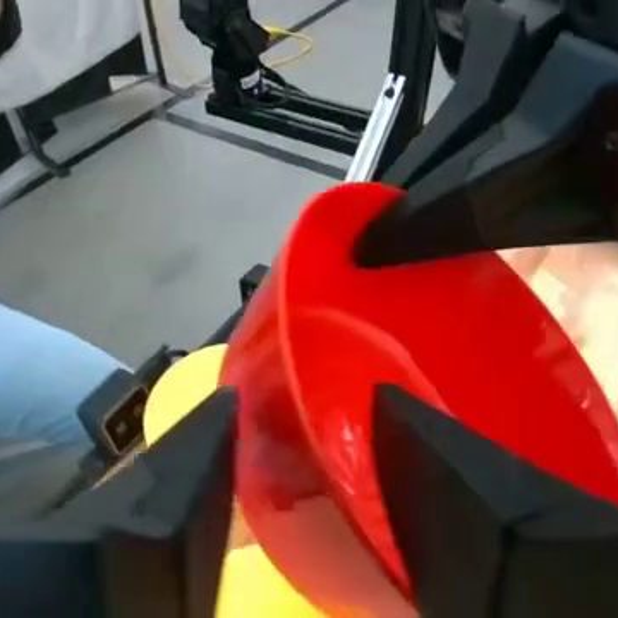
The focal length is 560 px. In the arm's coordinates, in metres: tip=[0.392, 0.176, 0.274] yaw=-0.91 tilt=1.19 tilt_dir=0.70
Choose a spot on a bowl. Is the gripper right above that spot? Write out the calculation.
Bowl: at (448, 395)
Going straight down, the gripper lands at: (300, 407)
Error right in the picture ≈ 0.051 m
Error up in the picture ≈ 0.049 m
Picture right, in the arm's axes = (cos(yaw), sin(yaw)) = (cos(-0.91), sin(-0.91)) = (0.614, -0.790)
Picture up, in the arm's axes = (-sin(yaw), cos(yaw)) = (0.790, 0.614)
Move = error right × picture right + error up × picture up = 0.051 × (0.614, -0.790) + 0.049 × (0.790, 0.614) = (0.070, -0.010) m
Target = tip + move = (0.392, 0.176) + (0.070, -0.010) = (0.462, 0.166) m
Length of the move = √(0.070² + (-0.010)²) = 0.071 m
Lined up (within 0.02 m)? 0.071 ≥ 0.02, so no
